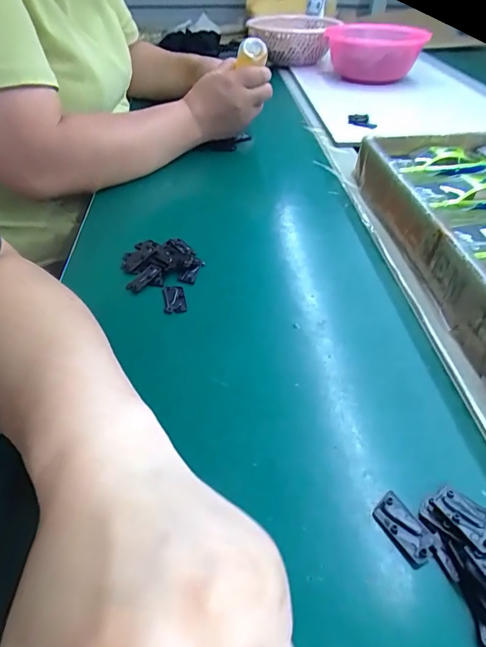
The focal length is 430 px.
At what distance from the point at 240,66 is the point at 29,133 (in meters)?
0.276

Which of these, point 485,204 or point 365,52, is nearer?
point 485,204

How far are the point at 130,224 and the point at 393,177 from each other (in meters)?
0.296

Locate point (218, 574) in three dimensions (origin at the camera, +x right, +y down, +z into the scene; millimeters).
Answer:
(-7, 72, 122)

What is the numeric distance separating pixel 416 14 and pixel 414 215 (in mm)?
805

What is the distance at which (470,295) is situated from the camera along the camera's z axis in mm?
304

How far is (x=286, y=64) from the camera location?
90.3 cm

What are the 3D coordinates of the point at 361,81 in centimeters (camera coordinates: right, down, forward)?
(21.5, -43.9, 77.2)

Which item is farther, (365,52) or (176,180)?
(365,52)

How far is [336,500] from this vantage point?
0.232 metres

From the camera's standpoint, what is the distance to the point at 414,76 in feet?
2.562

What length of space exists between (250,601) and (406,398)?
197 millimetres

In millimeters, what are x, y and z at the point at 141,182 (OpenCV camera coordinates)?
(-122, -170, 512)

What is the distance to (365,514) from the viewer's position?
0.743 feet

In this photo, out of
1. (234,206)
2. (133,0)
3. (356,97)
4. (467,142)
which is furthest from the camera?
(133,0)

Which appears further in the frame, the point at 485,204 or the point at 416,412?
the point at 485,204

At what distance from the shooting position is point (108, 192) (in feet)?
1.649

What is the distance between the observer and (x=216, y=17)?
3.681ft

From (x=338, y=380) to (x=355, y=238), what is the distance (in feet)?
0.672

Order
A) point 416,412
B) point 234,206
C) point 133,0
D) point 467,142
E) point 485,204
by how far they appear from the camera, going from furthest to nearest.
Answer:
point 133,0 > point 234,206 > point 467,142 > point 485,204 > point 416,412

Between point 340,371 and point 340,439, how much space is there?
58 millimetres

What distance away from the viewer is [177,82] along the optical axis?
0.702 m

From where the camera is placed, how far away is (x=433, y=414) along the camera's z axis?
0.894 ft
